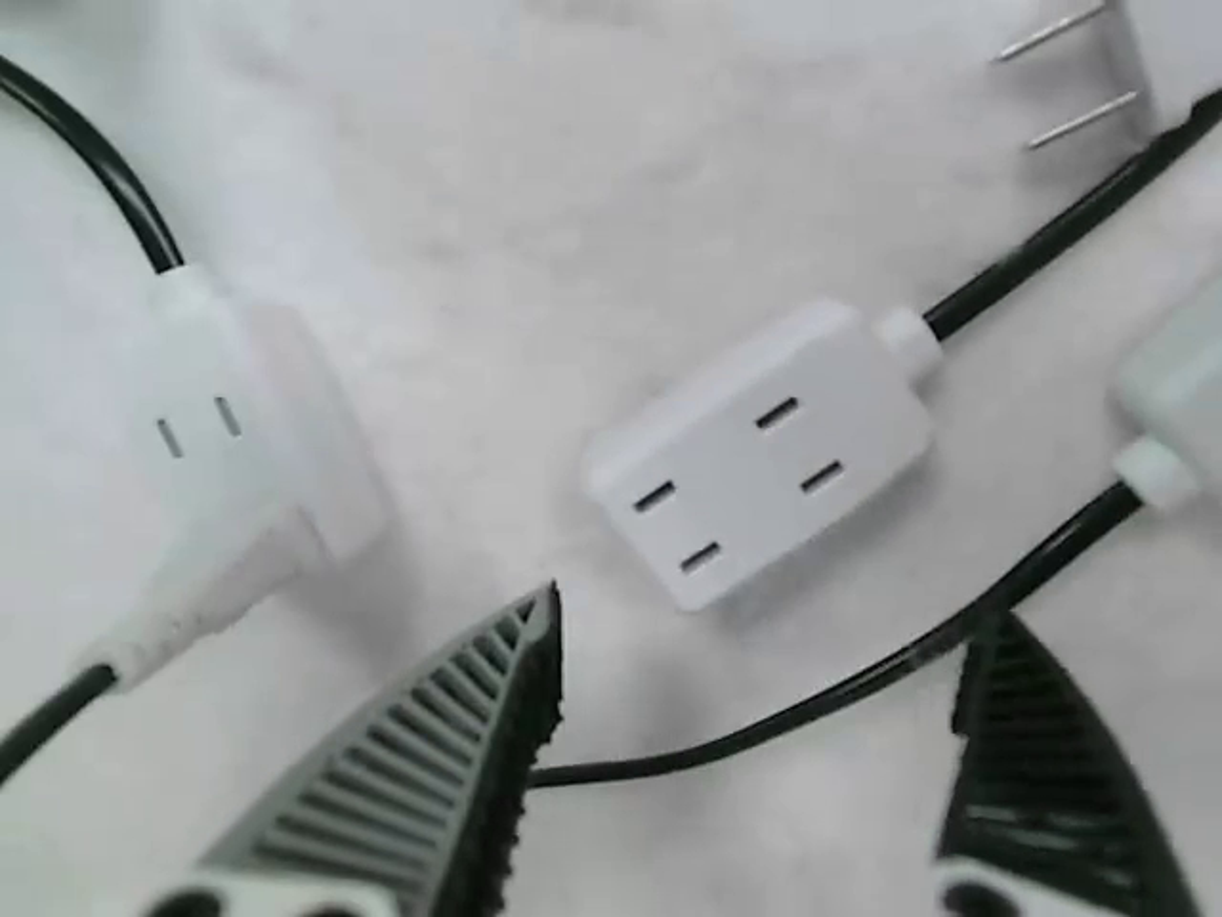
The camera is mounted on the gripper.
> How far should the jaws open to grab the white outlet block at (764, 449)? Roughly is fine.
3 cm
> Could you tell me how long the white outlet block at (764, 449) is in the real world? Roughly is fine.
5 cm
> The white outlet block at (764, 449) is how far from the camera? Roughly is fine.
12 cm
